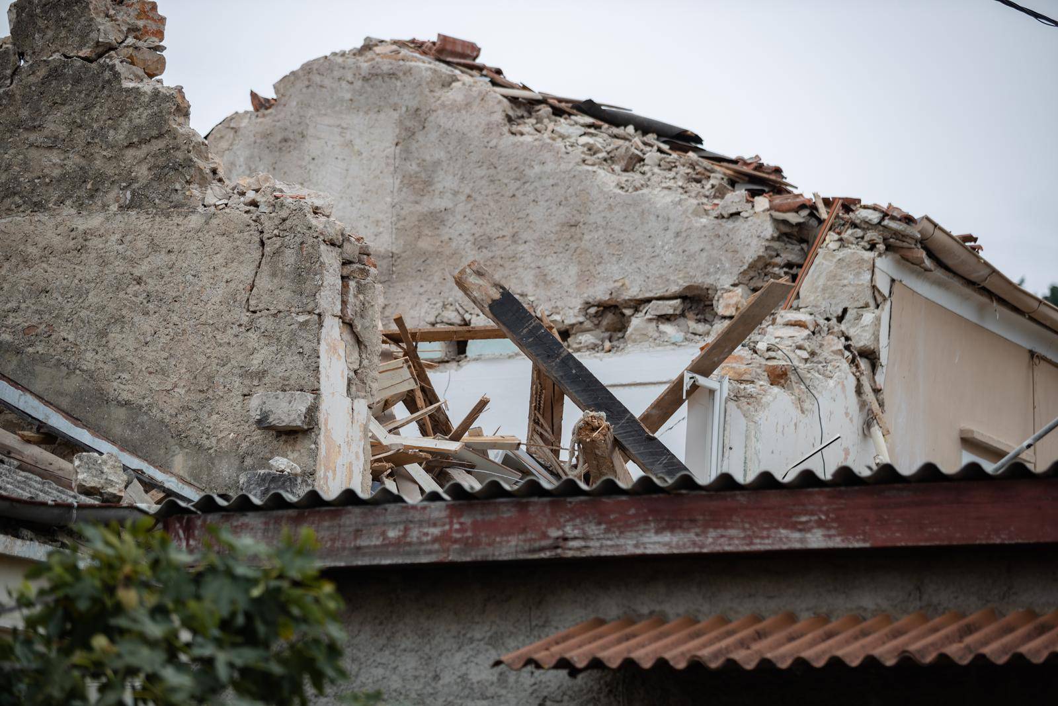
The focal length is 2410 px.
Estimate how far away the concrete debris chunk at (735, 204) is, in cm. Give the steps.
Edges: (714, 213), (751, 201)
True size ≈ 35.7 cm
Size in the image = √((751 − 714)² + (213 − 201)²) = 39 px
Depth = focal length × true size / size in the image = 2410 × 35.7 / 39 = 2206.1 cm
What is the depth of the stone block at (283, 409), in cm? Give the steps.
Edges: (249, 410), (317, 410)
True size ≈ 39.1 cm
Size in the image = 317 − 249 = 68 px
Depth = focal length × true size / size in the image = 2410 × 39.1 / 68 = 1385.8 cm
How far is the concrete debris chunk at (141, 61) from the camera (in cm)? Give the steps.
Edges: (122, 47), (162, 74)
True size ≈ 30.7 cm
Size in the image = √((162 − 122)² + (74 − 47)²) = 48 px
Depth = focal length × true size / size in the image = 2410 × 30.7 / 48 = 1541.4 cm
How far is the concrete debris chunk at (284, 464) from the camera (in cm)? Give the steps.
Edges: (268, 462), (301, 469)
True size ≈ 18.6 cm
Size in the image = √((301 − 268)² + (469 − 462)²) = 34 px
Depth = focal length × true size / size in the image = 2410 × 18.6 / 34 = 1318.4 cm
